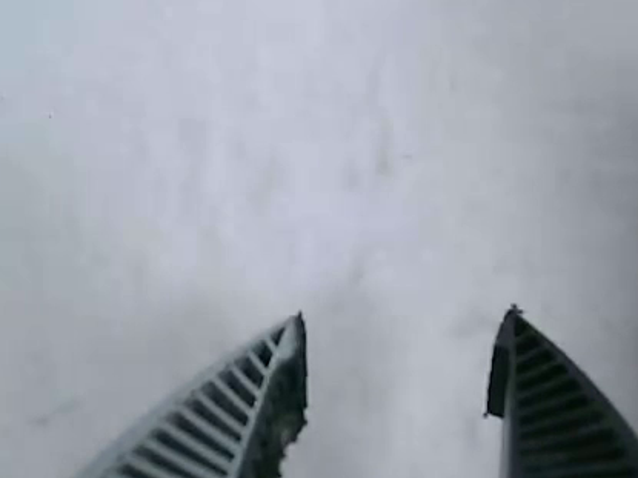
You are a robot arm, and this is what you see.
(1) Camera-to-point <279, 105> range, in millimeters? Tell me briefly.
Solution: About 179 millimetres from the camera.
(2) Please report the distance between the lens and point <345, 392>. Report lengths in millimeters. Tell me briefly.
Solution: Somewhere near 155 millimetres.
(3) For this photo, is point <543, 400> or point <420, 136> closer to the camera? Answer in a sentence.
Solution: It looks like point <543, 400> is nearer.
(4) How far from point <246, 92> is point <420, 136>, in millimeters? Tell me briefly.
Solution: About 47 millimetres, straight-line.
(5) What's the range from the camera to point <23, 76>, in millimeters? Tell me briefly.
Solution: Roughly 190 millimetres.
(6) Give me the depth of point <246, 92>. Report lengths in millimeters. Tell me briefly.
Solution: Somewhere near 181 millimetres.
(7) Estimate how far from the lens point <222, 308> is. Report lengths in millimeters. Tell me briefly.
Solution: Maybe 164 millimetres.
